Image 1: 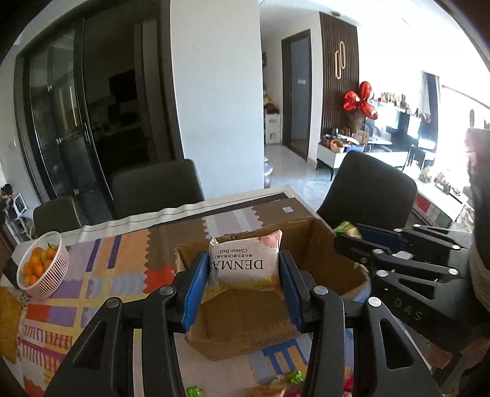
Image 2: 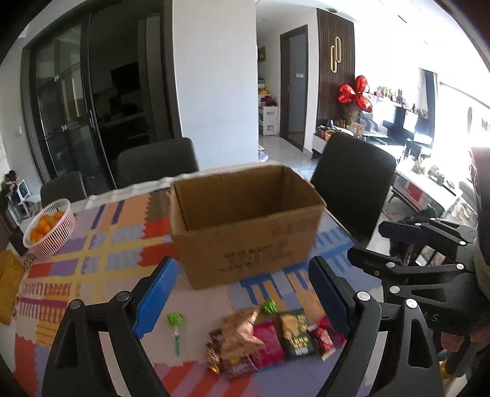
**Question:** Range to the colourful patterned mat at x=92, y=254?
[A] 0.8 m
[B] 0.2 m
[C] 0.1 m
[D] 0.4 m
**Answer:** [D] 0.4 m

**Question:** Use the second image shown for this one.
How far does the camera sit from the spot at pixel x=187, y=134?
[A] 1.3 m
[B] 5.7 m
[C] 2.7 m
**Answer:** [A] 1.3 m

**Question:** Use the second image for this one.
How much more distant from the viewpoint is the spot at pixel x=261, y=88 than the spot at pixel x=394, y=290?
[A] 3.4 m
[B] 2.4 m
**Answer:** [A] 3.4 m

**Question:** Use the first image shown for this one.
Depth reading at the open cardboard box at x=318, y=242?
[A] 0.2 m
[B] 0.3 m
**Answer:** [B] 0.3 m

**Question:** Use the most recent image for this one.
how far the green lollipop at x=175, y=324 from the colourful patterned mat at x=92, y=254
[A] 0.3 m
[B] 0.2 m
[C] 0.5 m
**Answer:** [A] 0.3 m

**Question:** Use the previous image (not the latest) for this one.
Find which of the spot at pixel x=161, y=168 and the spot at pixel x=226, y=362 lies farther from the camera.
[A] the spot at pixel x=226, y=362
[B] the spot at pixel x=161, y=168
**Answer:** [B] the spot at pixel x=161, y=168

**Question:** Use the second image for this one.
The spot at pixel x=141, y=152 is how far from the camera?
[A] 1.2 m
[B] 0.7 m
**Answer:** [B] 0.7 m

